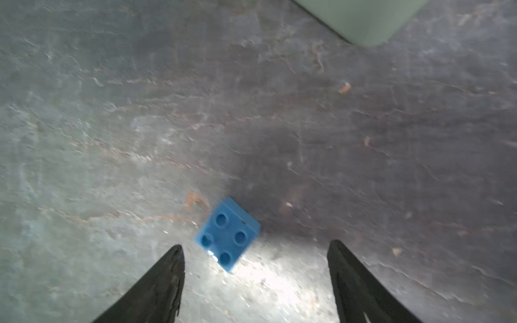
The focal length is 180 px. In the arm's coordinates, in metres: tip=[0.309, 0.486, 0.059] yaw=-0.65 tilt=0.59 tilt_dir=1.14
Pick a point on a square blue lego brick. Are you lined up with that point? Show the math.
Square blue lego brick: at (227, 235)
Where the gripper would land: (264, 235)
Offset right in the image ~ -0.022 m
Offset up in the image ~ 0.004 m
Image right, in the arm's axes = (cos(yaw), sin(yaw)) = (cos(-0.65), sin(-0.65)) = (0.796, -0.605)
Image up, in the arm's axes = (-sin(yaw), cos(yaw)) = (0.605, 0.796)
Move = offset right * image right + offset up * image up = -0.022 * (0.796, -0.605) + 0.004 * (0.605, 0.796) = (-0.015, 0.016) m
Target = tip + move = (0.309, 0.486) + (-0.015, 0.016) = (0.294, 0.502) m
Length of the move = sqrt((-0.015)**2 + 0.016**2) = 0.022 m
Lined up (within 0.02 m)? 0.022 >= 0.02, so no
